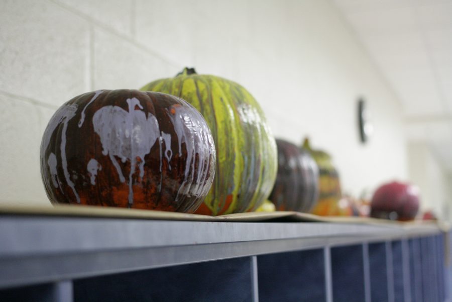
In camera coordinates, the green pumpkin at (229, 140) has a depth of 1.5 m.
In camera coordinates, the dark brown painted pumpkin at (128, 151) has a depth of 1.1 m.
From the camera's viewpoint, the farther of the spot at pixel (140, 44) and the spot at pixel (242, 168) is the spot at pixel (140, 44).
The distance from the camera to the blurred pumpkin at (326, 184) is 2.3 m.
